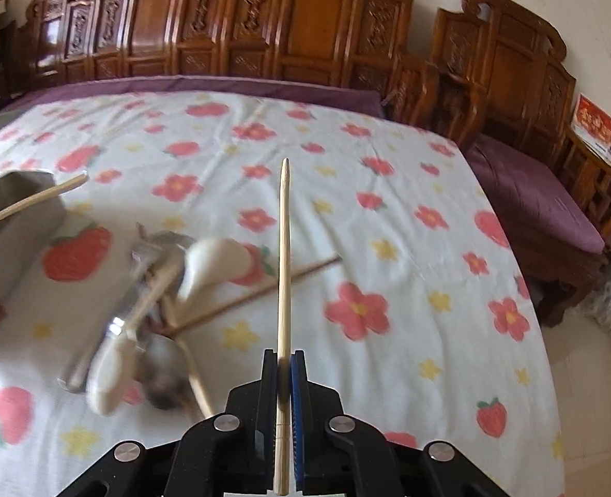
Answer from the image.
**Question:** Which is closer: the surface at 255,54, the surface at 444,291?
A. the surface at 444,291
B. the surface at 255,54
**Answer:** A

**Question:** From the camera, how far is the surface at 460,217?
A. 87 mm
B. 387 mm
C. 183 mm
**Answer:** B

**Question:** What depth does the camera see the surface at 366,376 at?
A. 442 mm
B. 213 mm
C. 103 mm
**Answer:** B

**Question:** Let me know the depth of the surface at 225,396.
A. 278 mm
B. 188 mm
**Answer:** B

**Question:** depth of the surface at 418,425
A. 269 mm
B. 546 mm
C. 189 mm
D. 384 mm
**Answer:** C

**Question:** distance the surface at 399,255 and the surface at 444,291
A. 58 mm
B. 164 mm
C. 97 mm
**Answer:** A

